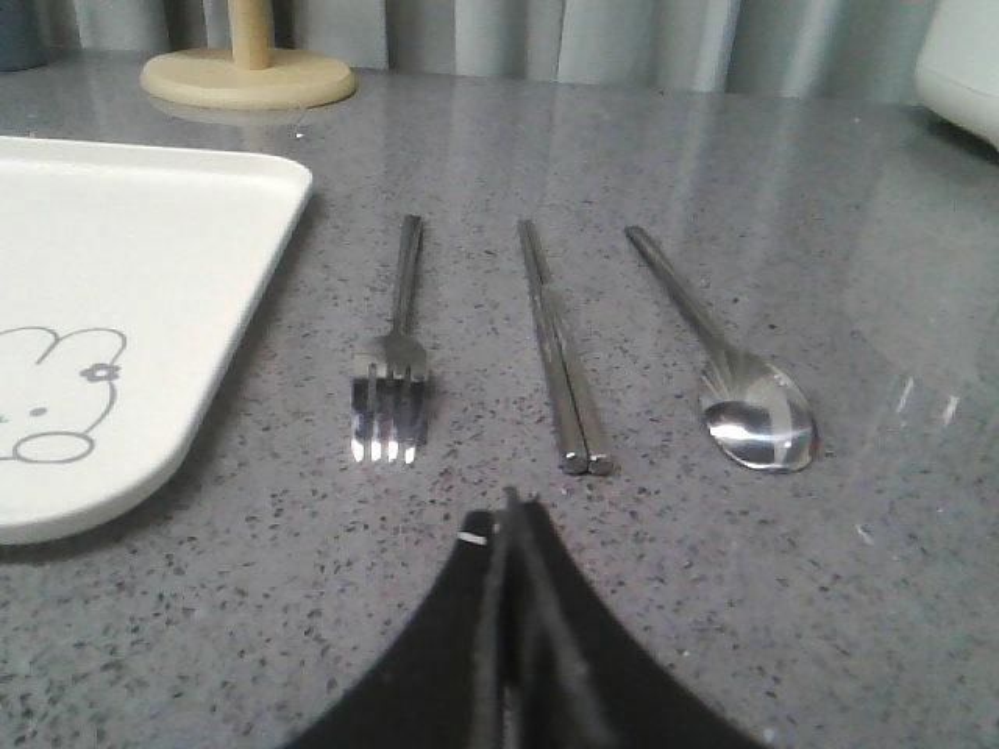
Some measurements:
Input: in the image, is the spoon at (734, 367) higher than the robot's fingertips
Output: yes
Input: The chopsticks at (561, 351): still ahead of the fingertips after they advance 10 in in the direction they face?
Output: no
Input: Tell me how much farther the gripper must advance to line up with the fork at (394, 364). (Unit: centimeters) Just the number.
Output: 13.2
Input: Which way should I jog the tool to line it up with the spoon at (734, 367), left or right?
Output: right
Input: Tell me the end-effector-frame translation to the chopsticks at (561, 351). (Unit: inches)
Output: 0.8 right, 0.9 down and 6.3 forward
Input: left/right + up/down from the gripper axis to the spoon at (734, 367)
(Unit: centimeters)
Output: 8.2 right and 3.0 down
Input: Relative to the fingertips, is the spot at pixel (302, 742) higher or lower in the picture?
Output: lower
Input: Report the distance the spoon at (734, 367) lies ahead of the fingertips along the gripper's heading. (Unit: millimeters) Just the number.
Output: 161
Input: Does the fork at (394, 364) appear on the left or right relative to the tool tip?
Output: left
